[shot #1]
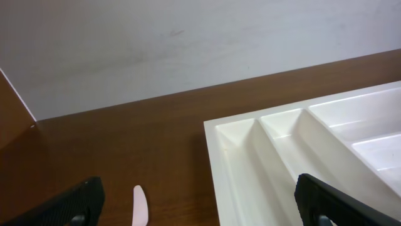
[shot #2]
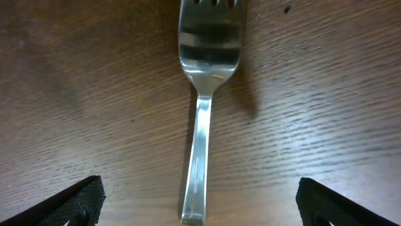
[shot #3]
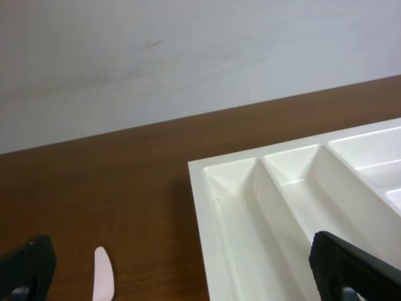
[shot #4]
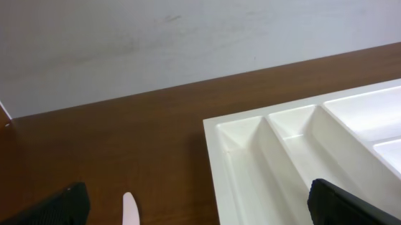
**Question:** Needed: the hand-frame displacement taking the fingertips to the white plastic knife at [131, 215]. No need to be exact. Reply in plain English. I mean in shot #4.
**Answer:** That's 87 mm left, 177 mm down and 133 mm forward.

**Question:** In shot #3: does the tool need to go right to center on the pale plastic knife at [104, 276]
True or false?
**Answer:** false

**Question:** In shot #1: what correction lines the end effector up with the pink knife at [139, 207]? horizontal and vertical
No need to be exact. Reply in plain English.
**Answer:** Translate 89 mm left and 178 mm down.

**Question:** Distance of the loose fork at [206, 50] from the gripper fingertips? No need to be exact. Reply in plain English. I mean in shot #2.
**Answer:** approx 61 mm

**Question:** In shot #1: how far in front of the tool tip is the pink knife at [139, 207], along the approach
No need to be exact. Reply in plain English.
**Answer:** About 131 mm.

